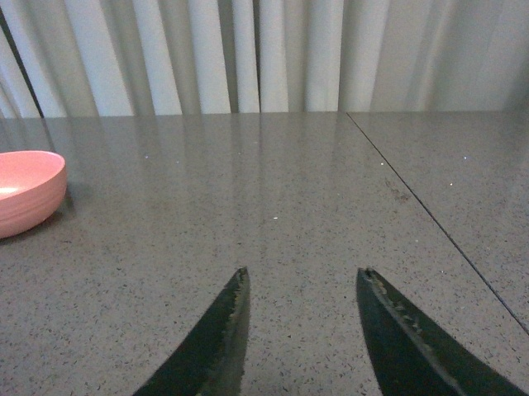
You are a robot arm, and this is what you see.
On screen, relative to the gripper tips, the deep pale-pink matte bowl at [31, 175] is higher.
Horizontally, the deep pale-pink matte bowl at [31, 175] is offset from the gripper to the left.
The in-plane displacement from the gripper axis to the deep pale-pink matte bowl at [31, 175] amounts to 29 cm to the left and 10 cm down.
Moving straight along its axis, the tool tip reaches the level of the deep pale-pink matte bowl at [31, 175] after 28 cm.
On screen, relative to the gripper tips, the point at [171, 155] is higher.
